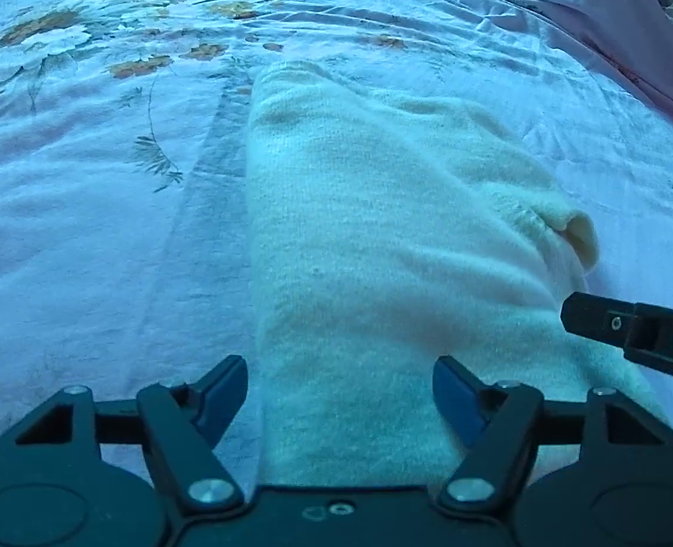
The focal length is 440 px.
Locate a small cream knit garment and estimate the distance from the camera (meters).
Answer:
[384, 227], 0.201 meters

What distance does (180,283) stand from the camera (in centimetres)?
20.0

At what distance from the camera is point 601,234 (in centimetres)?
28.3

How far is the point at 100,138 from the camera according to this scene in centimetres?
26.6

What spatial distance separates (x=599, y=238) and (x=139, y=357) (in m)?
0.302

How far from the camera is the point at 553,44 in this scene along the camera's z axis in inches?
23.44

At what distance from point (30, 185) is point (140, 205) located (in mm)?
89

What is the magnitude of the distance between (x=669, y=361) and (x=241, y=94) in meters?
0.333

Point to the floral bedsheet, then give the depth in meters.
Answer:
(58, 185), 0.233 meters

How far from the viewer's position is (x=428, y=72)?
0.401m

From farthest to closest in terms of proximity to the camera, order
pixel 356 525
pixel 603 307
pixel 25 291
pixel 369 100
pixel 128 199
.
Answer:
pixel 369 100 → pixel 128 199 → pixel 25 291 → pixel 603 307 → pixel 356 525

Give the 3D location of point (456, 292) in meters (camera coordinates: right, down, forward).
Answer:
(0.051, 0.008, 0.184)

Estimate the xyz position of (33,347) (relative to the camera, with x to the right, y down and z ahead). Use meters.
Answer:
(-0.138, 0.035, 0.164)

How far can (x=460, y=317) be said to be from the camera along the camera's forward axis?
17.7cm

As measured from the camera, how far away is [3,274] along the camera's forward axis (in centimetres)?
18.6

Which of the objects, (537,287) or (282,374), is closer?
(282,374)

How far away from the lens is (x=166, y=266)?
0.675 ft

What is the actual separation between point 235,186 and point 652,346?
22.4cm
